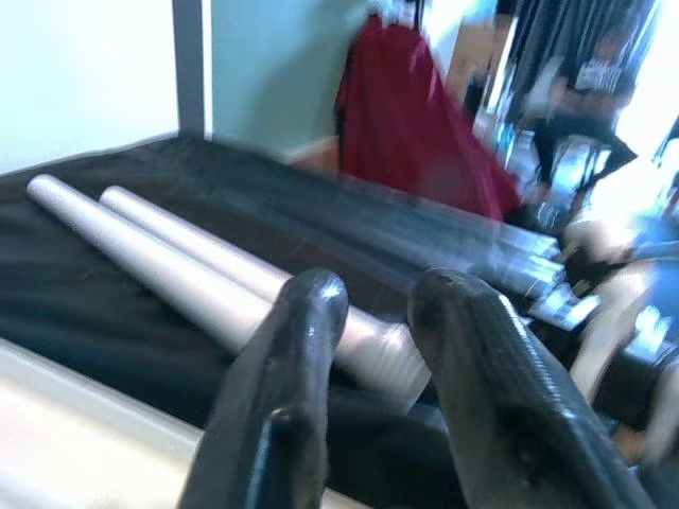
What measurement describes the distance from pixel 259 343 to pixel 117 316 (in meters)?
0.25

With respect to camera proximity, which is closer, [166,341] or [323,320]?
[323,320]

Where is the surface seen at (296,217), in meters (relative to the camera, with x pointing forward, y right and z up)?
(0.444, -0.051, 0.039)

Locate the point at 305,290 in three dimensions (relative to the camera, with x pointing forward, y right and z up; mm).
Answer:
(84, -8, -7)

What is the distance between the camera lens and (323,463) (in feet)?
0.21

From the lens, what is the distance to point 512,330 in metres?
0.07

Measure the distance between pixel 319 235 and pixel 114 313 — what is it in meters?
0.20

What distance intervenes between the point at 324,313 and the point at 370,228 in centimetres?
37.6

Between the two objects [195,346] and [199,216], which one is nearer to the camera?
[195,346]

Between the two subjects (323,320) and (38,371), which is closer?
(323,320)

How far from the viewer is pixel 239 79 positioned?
839mm

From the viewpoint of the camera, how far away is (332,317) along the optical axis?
0.272 ft

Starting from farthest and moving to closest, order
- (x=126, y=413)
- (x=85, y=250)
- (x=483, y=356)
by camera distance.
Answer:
(x=85, y=250) > (x=126, y=413) > (x=483, y=356)

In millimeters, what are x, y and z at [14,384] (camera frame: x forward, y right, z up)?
(218, -172, -66)

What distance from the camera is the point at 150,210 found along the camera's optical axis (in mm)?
379

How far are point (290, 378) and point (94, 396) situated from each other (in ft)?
0.67

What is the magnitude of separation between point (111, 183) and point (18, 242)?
0.493 ft

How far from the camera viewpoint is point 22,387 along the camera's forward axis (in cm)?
21.7

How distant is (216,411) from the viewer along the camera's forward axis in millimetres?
63

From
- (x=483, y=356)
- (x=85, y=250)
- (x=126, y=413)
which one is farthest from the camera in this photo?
(x=85, y=250)

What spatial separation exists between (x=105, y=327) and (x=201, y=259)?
0.08 metres

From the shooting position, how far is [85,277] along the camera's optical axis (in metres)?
0.31

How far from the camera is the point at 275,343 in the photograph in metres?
0.07
